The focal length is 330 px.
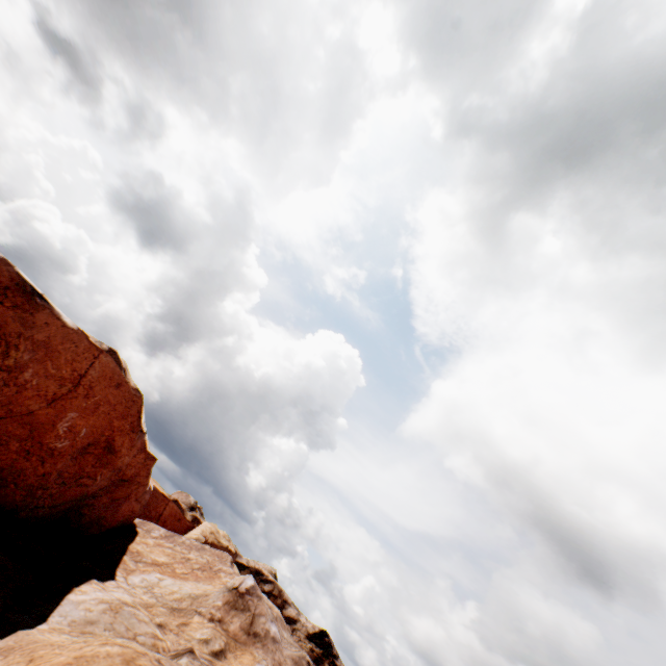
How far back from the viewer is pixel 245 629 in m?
18.3

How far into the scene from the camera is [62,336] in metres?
13.7

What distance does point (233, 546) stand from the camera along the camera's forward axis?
47.6m

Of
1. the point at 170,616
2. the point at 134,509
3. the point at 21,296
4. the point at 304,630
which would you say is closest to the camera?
the point at 21,296

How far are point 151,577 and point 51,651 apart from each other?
14.1 metres

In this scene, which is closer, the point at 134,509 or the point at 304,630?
the point at 134,509

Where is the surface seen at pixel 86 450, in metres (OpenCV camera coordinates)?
(-13.77, 6.55, 18.62)

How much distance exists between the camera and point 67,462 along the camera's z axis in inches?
700

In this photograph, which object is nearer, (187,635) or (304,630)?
(187,635)

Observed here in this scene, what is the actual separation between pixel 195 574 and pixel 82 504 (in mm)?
9255

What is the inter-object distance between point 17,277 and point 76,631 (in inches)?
505

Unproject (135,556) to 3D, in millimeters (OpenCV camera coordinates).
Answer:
(-14083, 15941, 23781)

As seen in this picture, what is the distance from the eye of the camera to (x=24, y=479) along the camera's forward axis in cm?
1619

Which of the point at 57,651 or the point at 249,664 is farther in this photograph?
the point at 249,664

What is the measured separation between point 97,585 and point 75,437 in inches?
281

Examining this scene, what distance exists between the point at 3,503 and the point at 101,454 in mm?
4284

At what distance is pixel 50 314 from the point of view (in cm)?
1292

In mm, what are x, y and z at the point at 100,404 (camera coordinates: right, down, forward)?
(-11830, 3626, 16938)

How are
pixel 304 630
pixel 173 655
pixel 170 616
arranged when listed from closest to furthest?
pixel 173 655
pixel 170 616
pixel 304 630

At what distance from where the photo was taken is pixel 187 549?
27359mm

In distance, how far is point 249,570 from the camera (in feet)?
163

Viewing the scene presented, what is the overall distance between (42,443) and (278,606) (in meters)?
45.4

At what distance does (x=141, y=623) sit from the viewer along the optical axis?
1414 cm
